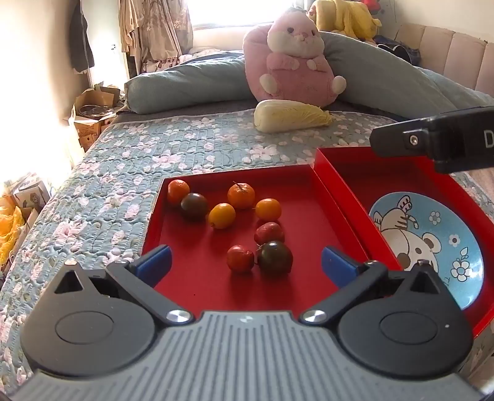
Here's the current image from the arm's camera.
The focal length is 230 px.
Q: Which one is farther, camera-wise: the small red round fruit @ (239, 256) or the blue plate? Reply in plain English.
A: The blue plate is deeper.
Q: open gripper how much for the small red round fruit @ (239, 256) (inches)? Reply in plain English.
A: Around 1.2 inches, I'd say.
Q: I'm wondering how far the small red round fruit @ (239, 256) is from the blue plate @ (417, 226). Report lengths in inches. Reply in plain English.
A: About 10.7 inches apart.
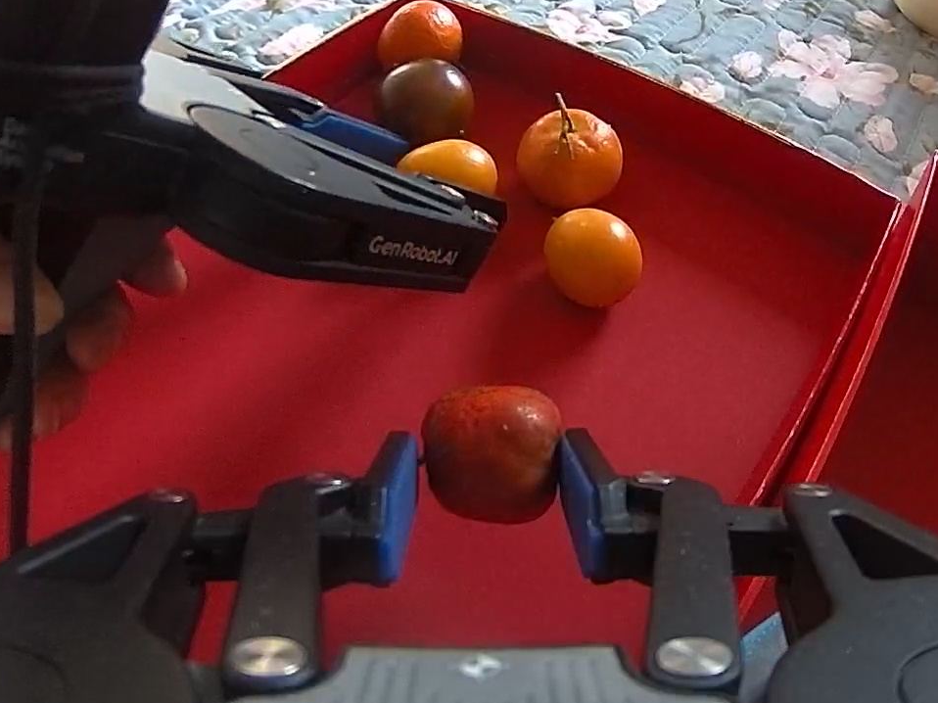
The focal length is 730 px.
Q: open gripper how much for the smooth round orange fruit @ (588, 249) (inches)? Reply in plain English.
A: Around 1.4 inches, I'd say.
